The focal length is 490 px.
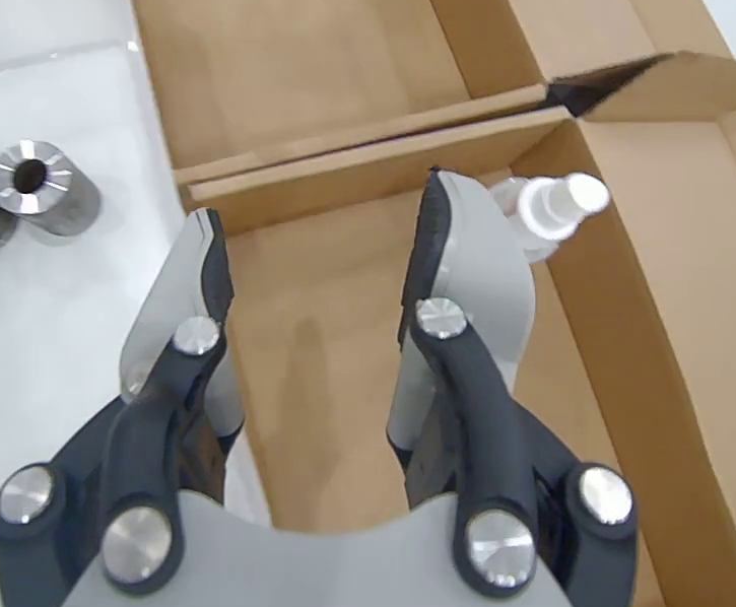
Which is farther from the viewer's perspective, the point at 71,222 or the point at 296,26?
the point at 296,26

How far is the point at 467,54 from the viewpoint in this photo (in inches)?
12.05

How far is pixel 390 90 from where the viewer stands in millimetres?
309

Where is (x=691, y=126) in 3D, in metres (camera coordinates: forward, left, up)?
(0.340, -0.236, 0.127)

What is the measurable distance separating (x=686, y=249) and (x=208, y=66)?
0.32 metres

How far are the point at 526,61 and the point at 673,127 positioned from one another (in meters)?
0.13

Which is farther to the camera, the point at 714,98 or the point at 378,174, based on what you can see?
the point at 714,98

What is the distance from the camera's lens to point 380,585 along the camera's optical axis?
0.06m

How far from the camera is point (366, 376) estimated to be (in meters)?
0.29

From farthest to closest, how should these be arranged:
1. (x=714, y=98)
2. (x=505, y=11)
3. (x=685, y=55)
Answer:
1. (x=714, y=98)
2. (x=505, y=11)
3. (x=685, y=55)

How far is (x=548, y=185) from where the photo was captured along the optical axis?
184mm

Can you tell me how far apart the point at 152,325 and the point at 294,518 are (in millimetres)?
211

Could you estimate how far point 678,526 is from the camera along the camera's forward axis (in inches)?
11.39

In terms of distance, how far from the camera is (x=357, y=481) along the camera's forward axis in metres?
0.29

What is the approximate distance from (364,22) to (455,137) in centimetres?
13.6

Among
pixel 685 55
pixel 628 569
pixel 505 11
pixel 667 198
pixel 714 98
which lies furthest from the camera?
pixel 714 98

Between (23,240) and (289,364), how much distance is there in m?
0.17

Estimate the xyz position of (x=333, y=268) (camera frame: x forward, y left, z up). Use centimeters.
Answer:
(29.2, 2.3, 2.1)

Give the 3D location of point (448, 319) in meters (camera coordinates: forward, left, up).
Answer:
(0.093, -0.014, -0.003)

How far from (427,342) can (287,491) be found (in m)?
0.22

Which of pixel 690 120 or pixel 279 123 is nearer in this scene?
pixel 279 123

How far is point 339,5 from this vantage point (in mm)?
307

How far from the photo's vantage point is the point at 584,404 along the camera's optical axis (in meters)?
0.32
